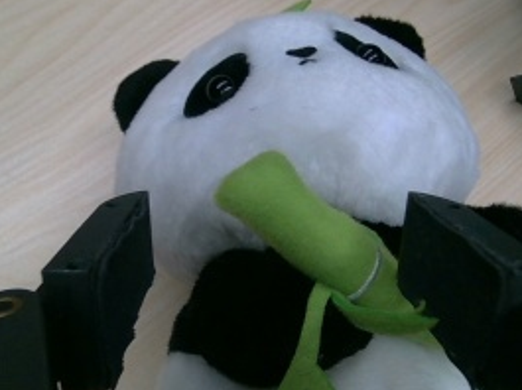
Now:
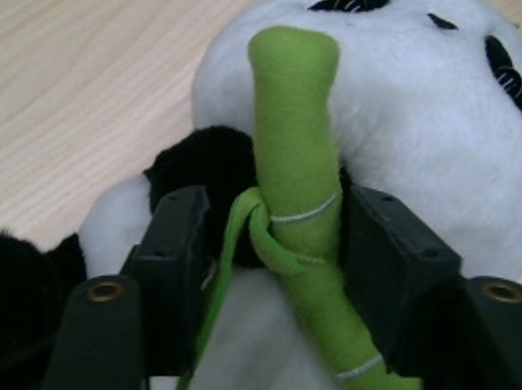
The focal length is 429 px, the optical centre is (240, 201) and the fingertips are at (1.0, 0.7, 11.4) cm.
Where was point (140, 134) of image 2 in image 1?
[74, 136]
